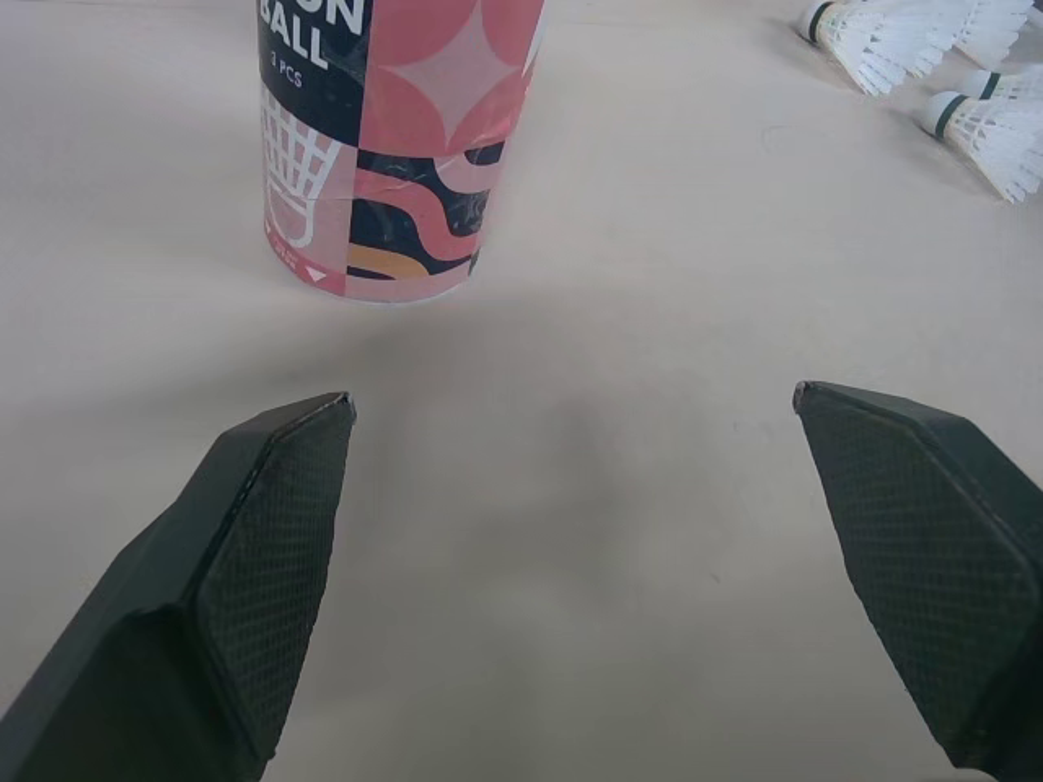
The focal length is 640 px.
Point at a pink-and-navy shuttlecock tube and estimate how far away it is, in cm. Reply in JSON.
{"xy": [393, 98], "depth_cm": 13.3}
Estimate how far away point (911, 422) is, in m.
0.07
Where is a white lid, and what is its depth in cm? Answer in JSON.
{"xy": [936, 106], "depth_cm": 31.4}
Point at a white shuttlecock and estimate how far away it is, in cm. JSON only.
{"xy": [998, 134], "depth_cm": 29.8}
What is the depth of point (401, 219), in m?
0.16
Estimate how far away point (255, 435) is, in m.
0.08
